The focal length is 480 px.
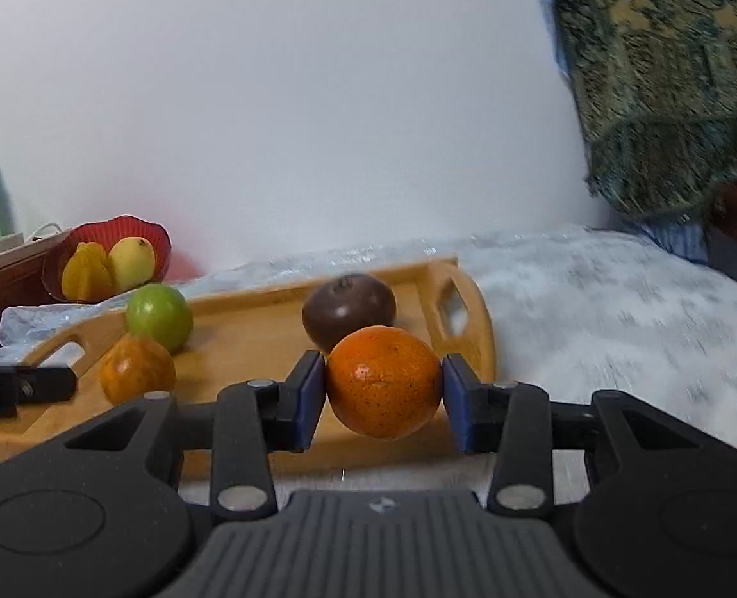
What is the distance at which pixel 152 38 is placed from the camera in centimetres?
69.0

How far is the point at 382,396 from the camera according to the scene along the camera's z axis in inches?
4.96

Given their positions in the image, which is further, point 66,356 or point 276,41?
point 276,41

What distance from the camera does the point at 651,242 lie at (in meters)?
0.580

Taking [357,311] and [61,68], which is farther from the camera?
[61,68]

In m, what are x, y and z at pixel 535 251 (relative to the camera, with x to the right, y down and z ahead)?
(0.196, -0.053, 0.536)

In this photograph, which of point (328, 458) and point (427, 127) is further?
point (427, 127)

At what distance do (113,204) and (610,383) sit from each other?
846 millimetres

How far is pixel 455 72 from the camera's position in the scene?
0.707 m

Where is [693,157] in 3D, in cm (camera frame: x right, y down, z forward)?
(50.5, -20.7, 59.3)

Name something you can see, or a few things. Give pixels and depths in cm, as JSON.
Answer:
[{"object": "green patterned cloth", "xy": [679, 30], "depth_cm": 56.7}, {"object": "mandarin", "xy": [383, 390], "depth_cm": 12.6}]

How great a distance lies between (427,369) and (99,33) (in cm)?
91.0

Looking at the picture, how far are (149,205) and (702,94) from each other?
3.201 ft

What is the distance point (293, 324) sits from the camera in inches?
15.95

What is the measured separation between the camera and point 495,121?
28.76 inches

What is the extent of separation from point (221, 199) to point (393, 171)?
0.299 metres

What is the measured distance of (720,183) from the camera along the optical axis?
0.570 metres

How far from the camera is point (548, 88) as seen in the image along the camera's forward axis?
2.323 ft
